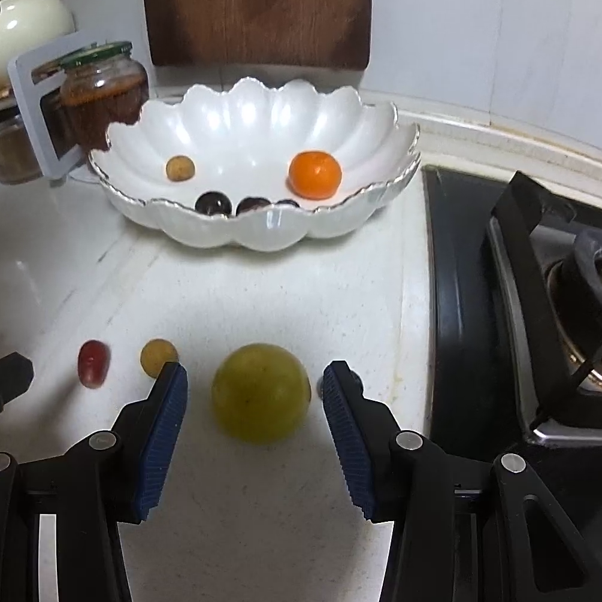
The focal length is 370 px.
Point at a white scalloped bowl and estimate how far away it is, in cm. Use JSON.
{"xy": [241, 135], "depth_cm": 39.9}
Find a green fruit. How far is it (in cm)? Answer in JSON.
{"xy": [260, 387], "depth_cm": 15.4}
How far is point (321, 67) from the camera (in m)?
0.355
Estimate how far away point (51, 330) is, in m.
0.236
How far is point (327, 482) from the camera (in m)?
0.154
